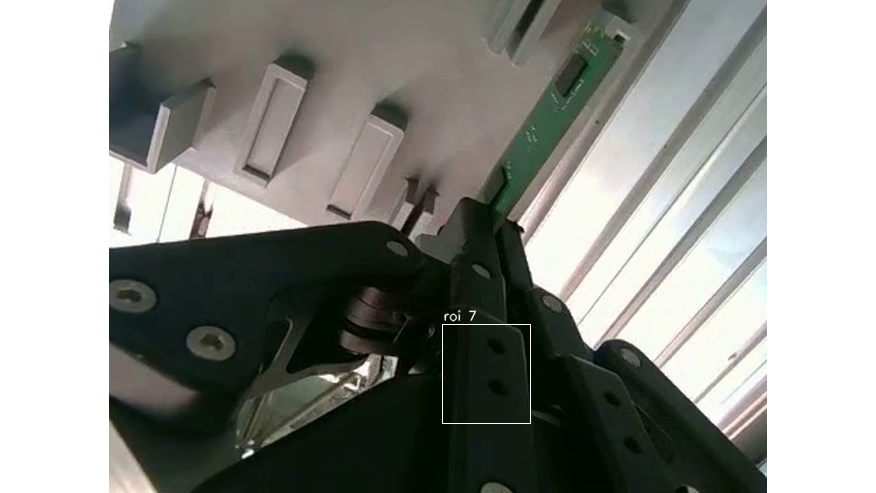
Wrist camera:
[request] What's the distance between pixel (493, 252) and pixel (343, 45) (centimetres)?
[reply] 14.7 centimetres
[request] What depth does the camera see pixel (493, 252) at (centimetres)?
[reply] 14.2 centimetres
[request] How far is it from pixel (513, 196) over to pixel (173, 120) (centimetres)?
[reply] 15.3 centimetres
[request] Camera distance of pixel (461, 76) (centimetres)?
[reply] 25.0 centimetres
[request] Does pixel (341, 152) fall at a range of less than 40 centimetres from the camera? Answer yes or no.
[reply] Yes
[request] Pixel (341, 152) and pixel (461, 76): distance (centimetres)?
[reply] 6.8 centimetres
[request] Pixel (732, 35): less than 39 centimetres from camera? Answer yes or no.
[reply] Yes
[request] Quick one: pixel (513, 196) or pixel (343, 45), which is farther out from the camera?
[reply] Pixel (343, 45)
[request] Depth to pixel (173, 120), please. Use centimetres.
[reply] 23.1 centimetres
